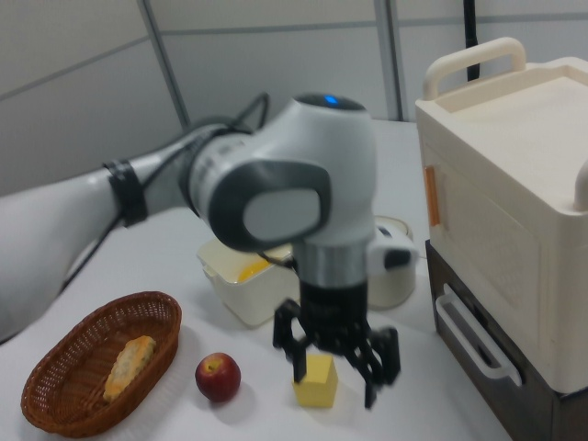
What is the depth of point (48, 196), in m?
0.484
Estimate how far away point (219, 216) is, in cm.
47.6
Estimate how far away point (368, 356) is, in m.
0.624
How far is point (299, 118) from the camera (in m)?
0.495
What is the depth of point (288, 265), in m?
0.575
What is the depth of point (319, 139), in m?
0.490
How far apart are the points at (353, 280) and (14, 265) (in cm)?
30.3
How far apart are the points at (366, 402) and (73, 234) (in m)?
0.366
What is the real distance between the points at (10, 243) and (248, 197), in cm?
18.4
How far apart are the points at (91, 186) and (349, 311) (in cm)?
28.3
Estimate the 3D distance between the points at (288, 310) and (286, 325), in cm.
2.0
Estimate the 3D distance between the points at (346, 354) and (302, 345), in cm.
5.6
